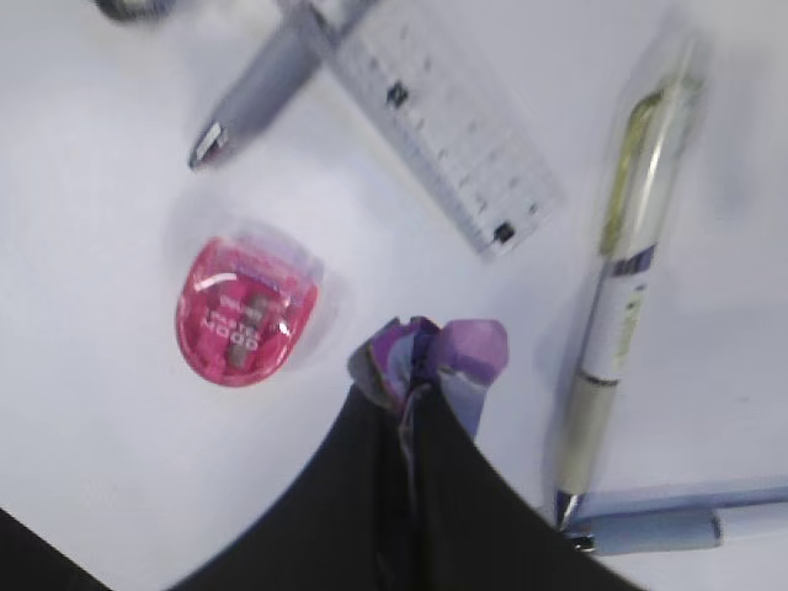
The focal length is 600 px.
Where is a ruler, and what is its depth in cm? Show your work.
Pixel: (389, 52)
Edge pixels: (384, 135), (472, 63)
Apparent size = √((472 − 384)² + (135 − 63)²) = 114 px
True size ≈ 3.1 cm
Distance = focal length × true size ÷ apparent size = 600 × 3.1 ÷ 114 = 16.3 cm
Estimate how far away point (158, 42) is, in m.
0.173
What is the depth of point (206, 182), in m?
0.185
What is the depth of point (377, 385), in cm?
10.5
